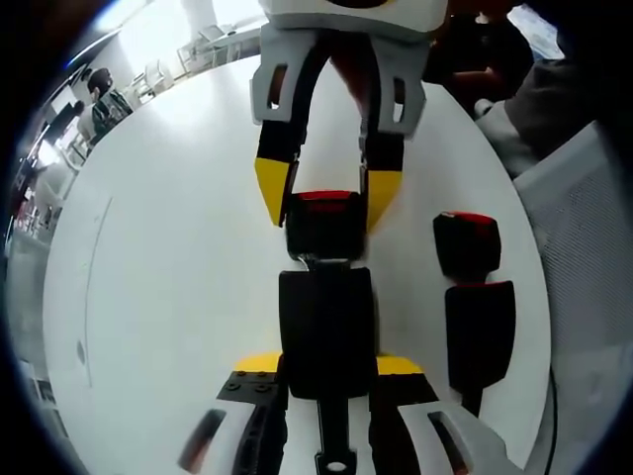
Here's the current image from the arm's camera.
Which is further off, the spot at pixel <212, 334> or the spot at pixel <180, 188>?
A) the spot at pixel <212, 334>
B) the spot at pixel <180, 188>

B

Which is further off, the spot at pixel <402, 299> or the spot at pixel <459, 185>?
A) the spot at pixel <402, 299>
B) the spot at pixel <459, 185>

B

Which is further off, the spot at pixel <147, 256> or the spot at pixel <294, 323>?
A) the spot at pixel <147, 256>
B) the spot at pixel <294, 323>

A

How far does the camera sit from the spot at pixel <197, 305>?
A) 281mm
B) 133mm

B

